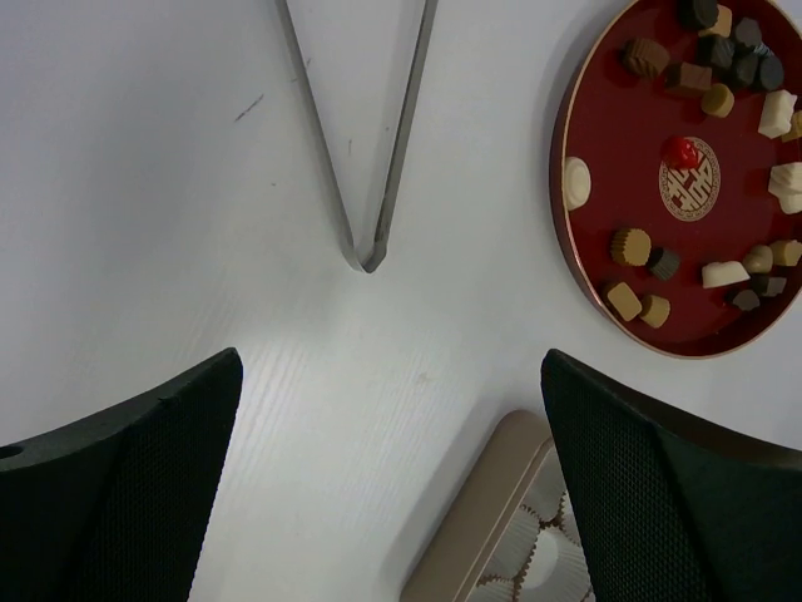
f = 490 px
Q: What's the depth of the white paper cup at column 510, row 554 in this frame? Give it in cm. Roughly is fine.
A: 36 cm
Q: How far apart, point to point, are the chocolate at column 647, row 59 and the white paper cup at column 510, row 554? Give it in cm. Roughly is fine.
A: 38 cm
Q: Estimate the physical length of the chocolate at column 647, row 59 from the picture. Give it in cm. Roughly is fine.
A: 3 cm
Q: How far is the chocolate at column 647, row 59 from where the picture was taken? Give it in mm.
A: 366 mm
